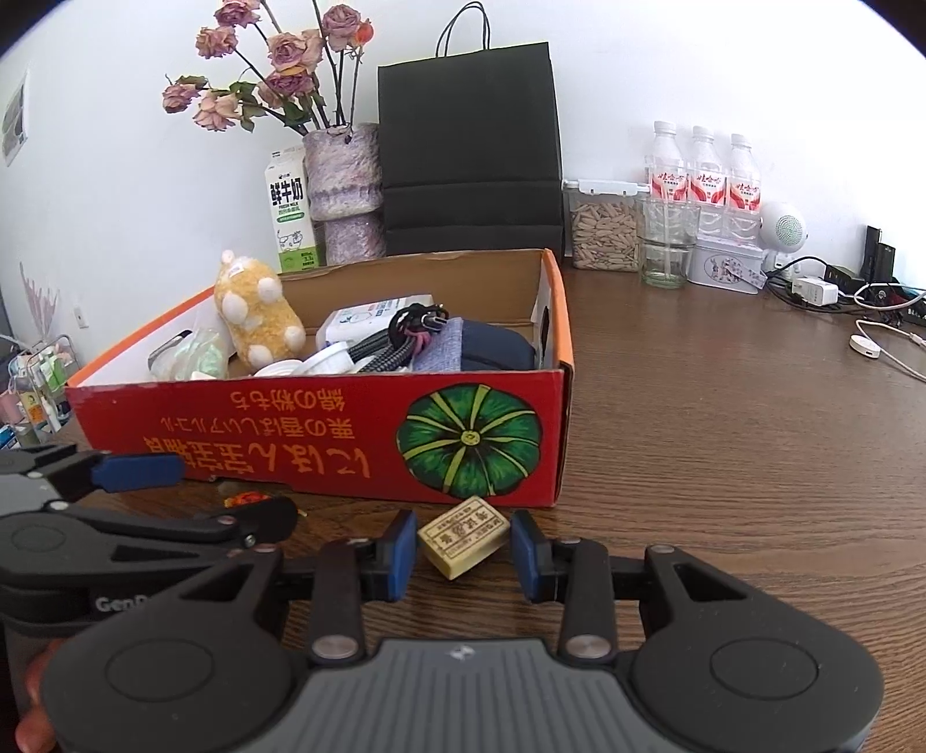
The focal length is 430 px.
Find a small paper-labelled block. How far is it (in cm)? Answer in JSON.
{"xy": [458, 540], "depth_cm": 14.9}
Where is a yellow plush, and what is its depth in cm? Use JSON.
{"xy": [268, 333], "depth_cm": 31.4}
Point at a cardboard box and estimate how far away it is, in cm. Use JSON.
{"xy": [487, 435], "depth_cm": 17.2}
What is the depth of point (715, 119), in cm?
45.3
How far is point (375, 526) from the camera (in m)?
0.19
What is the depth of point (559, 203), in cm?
50.6
